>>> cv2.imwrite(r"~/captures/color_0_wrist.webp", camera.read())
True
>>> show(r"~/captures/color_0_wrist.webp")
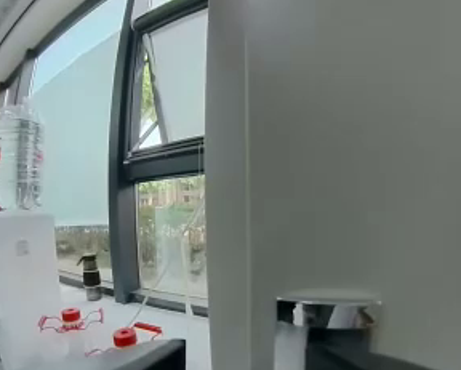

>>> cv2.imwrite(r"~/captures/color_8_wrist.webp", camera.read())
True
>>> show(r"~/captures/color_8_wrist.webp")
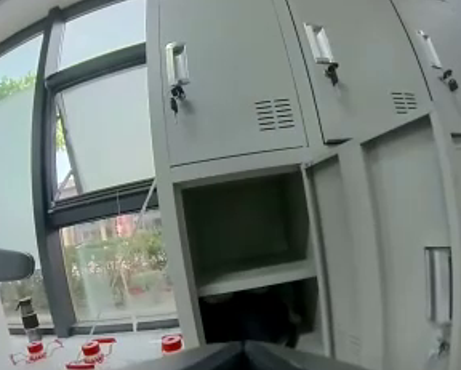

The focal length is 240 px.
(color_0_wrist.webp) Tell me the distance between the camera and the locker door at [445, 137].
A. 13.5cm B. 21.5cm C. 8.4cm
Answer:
C
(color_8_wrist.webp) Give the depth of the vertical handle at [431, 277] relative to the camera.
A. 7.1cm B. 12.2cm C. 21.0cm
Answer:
C
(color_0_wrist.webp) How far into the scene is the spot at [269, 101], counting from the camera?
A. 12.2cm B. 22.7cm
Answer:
A
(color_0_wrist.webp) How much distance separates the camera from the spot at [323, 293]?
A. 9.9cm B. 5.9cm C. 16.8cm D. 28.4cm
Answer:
A
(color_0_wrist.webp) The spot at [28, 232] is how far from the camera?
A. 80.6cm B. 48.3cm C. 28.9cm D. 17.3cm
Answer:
A
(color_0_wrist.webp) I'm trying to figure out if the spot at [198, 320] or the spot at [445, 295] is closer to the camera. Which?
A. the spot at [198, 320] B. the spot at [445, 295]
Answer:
B
